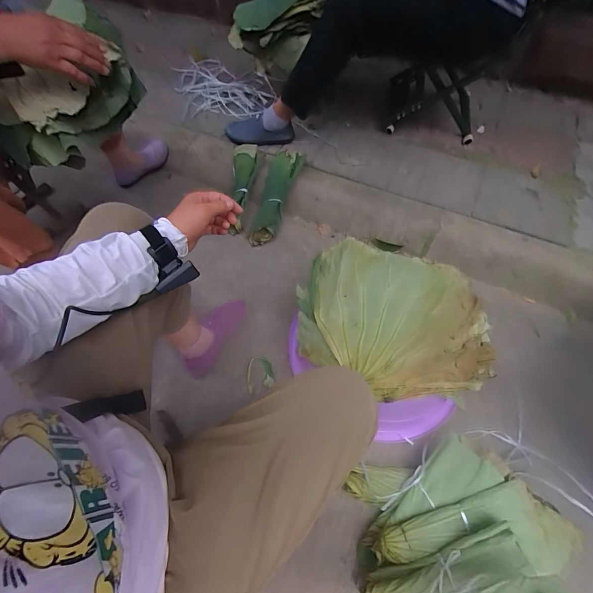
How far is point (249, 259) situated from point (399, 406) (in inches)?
25.47

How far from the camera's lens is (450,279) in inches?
29.50

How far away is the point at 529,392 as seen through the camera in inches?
33.73

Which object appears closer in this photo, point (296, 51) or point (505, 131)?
point (296, 51)

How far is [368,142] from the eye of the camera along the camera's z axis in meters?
1.300

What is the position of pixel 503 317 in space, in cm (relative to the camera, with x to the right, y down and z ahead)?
(63.2, 6.5, 95.6)

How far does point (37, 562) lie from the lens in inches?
6.88

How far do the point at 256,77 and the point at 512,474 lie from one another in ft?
5.895

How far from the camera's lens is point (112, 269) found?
0.413 metres

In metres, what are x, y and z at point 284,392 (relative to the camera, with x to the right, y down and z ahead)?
(-0.018, 0.136, 0.437)

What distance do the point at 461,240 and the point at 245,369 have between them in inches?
31.44

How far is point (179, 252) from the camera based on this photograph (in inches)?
18.75

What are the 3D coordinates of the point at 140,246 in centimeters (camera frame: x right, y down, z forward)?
(-22.4, -7.2, 43.9)

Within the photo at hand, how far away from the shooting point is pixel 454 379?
25.04 inches

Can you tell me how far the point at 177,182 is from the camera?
1.287 metres

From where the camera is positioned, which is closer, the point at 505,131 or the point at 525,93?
the point at 505,131

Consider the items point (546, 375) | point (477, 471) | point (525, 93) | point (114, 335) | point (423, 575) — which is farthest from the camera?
point (525, 93)

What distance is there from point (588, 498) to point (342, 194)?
3.456 feet

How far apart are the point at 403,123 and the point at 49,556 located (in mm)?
1467

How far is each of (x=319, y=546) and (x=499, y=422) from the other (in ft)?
1.824

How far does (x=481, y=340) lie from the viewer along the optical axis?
70.6cm

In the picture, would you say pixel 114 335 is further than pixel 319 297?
No

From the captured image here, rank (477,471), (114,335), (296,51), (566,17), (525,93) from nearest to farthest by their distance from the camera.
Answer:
(114,335)
(477,471)
(296,51)
(566,17)
(525,93)
